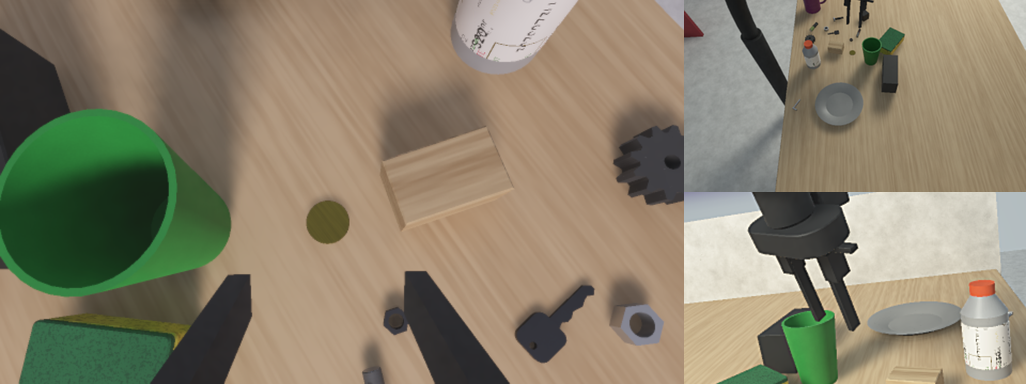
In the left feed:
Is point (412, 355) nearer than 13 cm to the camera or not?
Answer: No
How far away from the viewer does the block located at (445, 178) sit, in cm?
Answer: Approx. 20.1 cm
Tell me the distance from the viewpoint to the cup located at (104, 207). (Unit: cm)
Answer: Approx. 20.0 cm
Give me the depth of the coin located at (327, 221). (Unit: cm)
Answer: Approx. 23.1 cm
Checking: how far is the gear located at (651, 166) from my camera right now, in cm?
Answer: Approx. 21.3 cm
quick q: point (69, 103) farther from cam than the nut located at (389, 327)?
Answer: Yes
